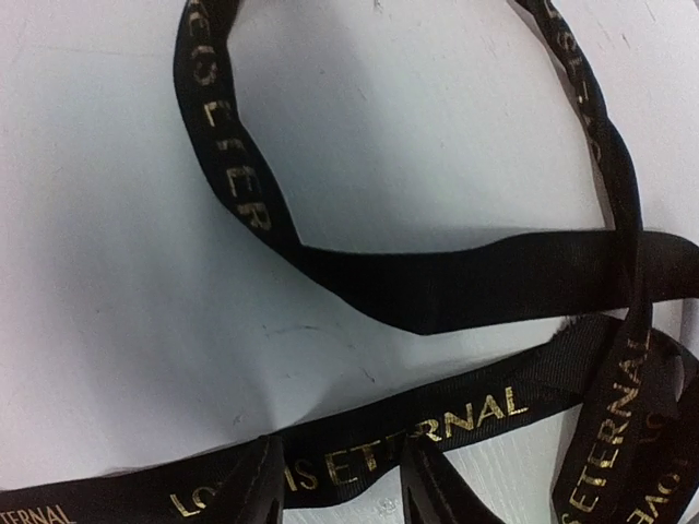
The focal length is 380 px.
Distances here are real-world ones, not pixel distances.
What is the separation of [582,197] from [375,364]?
78 millimetres

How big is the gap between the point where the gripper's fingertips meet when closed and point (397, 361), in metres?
0.028

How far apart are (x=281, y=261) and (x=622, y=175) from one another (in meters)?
0.104

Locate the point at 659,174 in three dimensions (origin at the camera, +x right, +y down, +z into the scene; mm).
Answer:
(111, -31, 97)

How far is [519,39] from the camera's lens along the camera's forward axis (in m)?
0.092

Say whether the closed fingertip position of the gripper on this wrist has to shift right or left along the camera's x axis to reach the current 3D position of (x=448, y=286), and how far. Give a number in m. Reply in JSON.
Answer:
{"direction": "right", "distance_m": 0.024}

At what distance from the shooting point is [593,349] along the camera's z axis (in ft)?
0.312

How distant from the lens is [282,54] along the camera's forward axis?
0.292 feet

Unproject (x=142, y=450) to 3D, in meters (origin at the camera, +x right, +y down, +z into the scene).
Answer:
(-0.060, 0.056, 0.092)

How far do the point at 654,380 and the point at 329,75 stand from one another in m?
0.134

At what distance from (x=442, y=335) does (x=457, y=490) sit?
0.134 feet

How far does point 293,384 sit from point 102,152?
83mm

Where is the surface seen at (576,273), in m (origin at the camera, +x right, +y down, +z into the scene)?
(0.067, 0.003, 0.093)

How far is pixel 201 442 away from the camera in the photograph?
0.093 metres

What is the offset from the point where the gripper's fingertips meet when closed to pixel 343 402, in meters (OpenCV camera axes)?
(-0.002, -0.014, 0.001)

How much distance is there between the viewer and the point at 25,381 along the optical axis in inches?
3.51

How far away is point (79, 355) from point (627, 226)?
0.170 m

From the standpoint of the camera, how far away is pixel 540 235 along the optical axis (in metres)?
0.094

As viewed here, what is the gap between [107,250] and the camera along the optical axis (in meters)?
0.089

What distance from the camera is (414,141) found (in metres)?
0.092

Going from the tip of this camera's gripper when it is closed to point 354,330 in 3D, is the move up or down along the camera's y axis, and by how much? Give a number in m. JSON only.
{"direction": "up", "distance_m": 0.034}

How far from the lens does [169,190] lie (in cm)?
8.9
